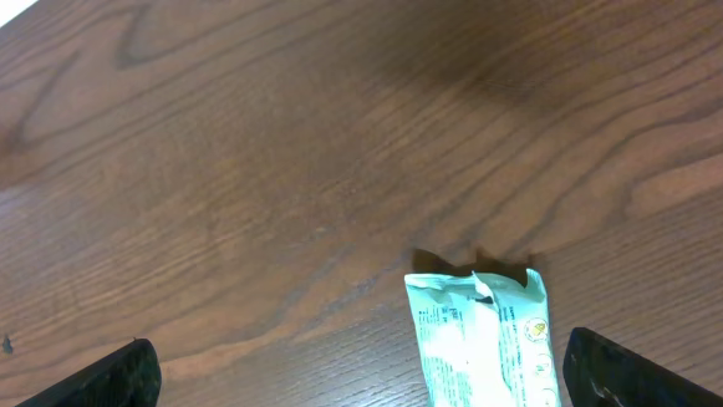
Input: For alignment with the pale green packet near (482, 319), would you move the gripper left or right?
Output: right
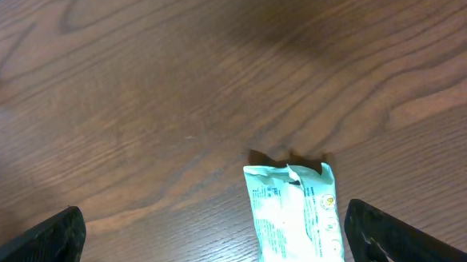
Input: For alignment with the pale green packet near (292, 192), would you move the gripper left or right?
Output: right
